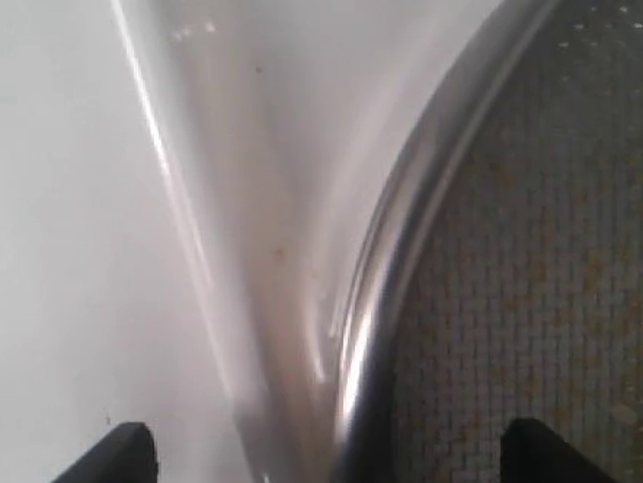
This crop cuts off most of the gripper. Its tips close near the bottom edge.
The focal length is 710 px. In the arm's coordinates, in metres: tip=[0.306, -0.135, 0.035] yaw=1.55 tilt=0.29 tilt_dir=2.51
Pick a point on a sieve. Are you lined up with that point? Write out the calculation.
Sieve: pixel (586, 184)
Going straight down, the gripper lands at: (319, 454)
Error right in the image ≈ 0.049 m
Error up in the image ≈ 0.048 m
Image right, in the arm's axes = (cos(yaw), sin(yaw)) = (cos(1.55), sin(1.55)) = (0.021, 1.000)
Image up, in the arm's axes = (-sin(yaw), cos(yaw)) = (-1.000, 0.021)
Move = error right × image right + error up × image up = 0.049 × (0.021, 1.000) + 0.048 × (-1.000, 0.021) = (-0.047, 0.050) m
Goal = tip + move = (0.306, -0.135) + (-0.047, 0.050) = (0.259, -0.085) m
Distance to move = √((-0.047)² + 0.050²) = 0.069 m
Lined up (within 0.02 m)? 0.069 ≥ 0.02, so no
